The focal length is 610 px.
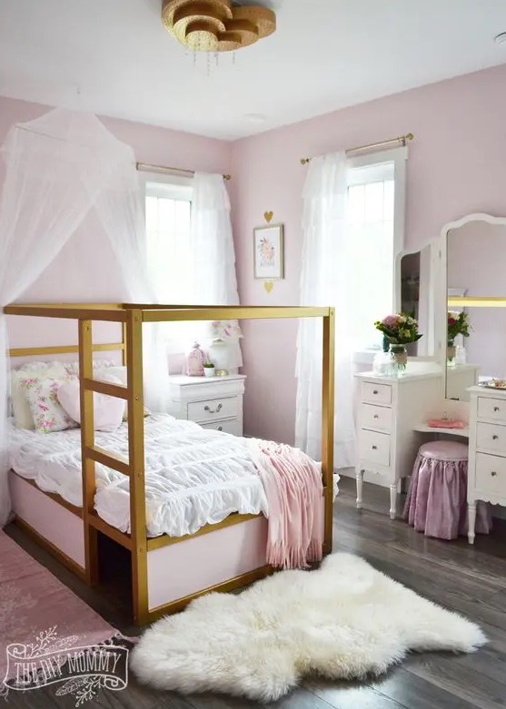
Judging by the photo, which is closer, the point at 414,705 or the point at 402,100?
the point at 414,705

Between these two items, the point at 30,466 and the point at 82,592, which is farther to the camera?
the point at 30,466

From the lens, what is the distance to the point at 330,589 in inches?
109

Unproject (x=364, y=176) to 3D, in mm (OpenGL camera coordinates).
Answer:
(828, 1319, -4512)

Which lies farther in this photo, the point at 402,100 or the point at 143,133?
the point at 143,133

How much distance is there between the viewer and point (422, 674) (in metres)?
2.26

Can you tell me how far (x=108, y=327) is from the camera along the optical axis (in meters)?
4.73

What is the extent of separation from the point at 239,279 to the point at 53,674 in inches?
152

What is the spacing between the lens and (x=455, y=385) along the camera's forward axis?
13.0 feet

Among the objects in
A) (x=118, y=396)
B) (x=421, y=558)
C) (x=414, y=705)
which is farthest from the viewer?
(x=421, y=558)

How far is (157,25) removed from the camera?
3.12 m

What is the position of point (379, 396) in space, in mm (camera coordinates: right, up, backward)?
(801, -265, -3863)

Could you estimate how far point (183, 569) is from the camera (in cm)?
271

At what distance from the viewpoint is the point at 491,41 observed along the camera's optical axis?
10.9 ft

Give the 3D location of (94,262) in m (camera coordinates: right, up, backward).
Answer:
(-1.22, 0.70, -4.66)

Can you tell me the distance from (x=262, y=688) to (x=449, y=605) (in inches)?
42.1

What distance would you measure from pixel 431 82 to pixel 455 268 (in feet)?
4.04

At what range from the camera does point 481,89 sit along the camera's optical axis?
3.74 metres

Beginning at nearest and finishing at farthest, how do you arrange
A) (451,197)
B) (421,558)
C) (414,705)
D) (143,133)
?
(414,705)
(421,558)
(451,197)
(143,133)

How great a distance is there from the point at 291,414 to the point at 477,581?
2410 millimetres

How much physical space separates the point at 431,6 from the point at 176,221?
9.21 feet

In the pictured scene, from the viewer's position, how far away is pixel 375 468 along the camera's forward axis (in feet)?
12.8

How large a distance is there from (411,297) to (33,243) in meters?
2.49
